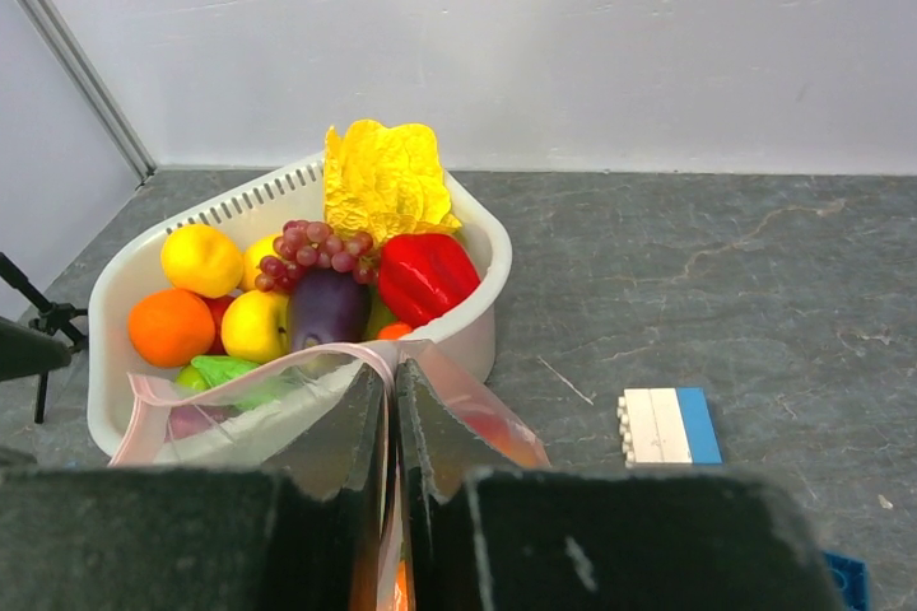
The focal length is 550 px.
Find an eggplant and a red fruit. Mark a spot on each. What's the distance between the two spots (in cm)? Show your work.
Eggplant: at (329, 306), depth ≈ 45.8 cm
Red fruit: at (217, 304), depth ≈ 52.7 cm
Difference in the image plane ≈ 11.6 cm
Depth difference = 52.7 - 45.8 = 6.9 cm
Distance = sqrt(difference in the image plane^2 + depth difference^2) = sqrt(11.6^2 + 6.9^2) = 13.5 cm
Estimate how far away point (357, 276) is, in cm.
47.6
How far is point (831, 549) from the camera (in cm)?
36.3
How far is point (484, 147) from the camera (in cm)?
73.8
